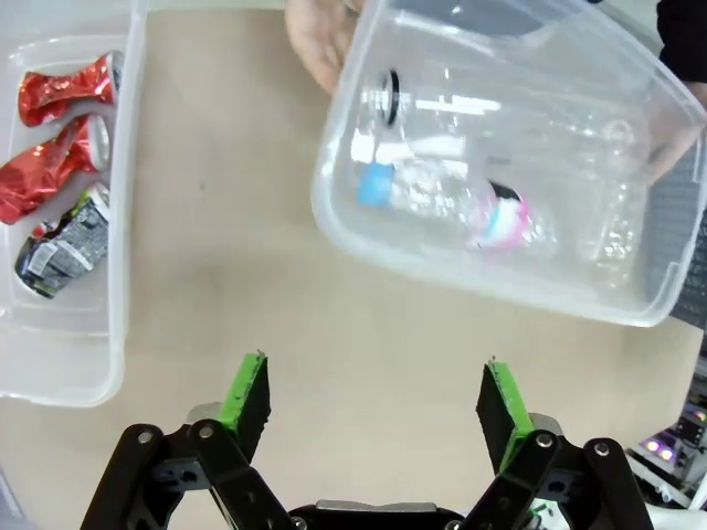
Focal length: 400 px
- Determine the additional camera distance of the spot at pixel 55,310 over the crushed red cans at 64,135. I need it in inches. A rough figure will do. Leave out the unit.
= 2
- Is it the case that the dark can at 61,248 is closer to the camera than the spot at pixel 345,310?
= yep
- If I drew a straight line from the crushed red cans at 64,135 to the dark can at 61,248, how long would it be (inches)? A rough figure will do. Leave out the unit.
= 4
